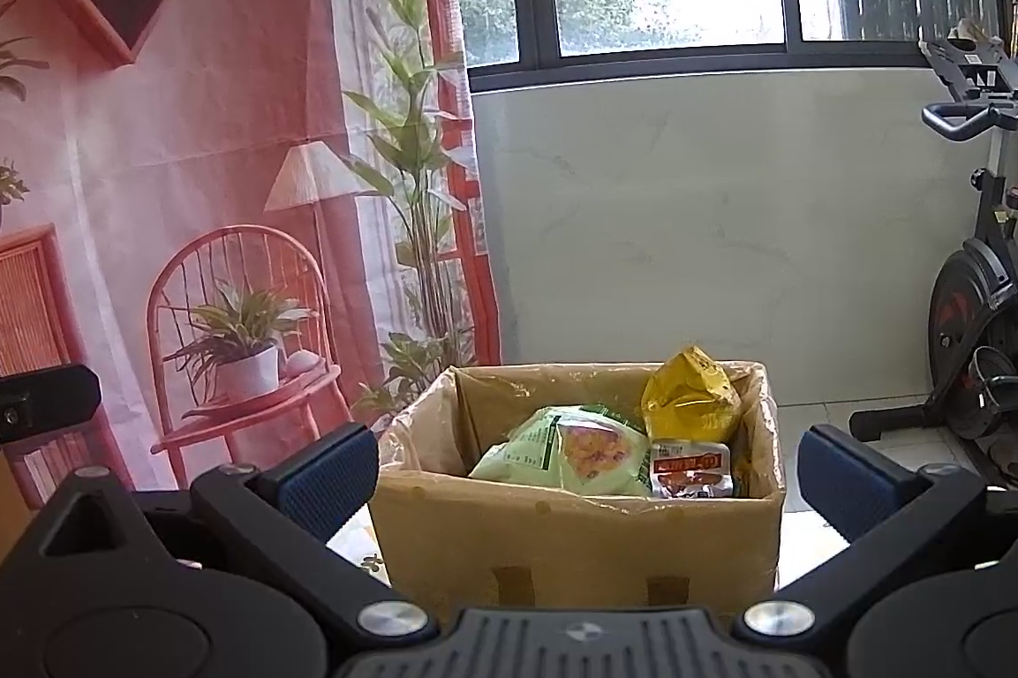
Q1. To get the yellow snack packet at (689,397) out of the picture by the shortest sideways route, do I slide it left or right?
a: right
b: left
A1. a: right

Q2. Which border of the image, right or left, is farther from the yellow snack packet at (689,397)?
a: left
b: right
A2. a: left

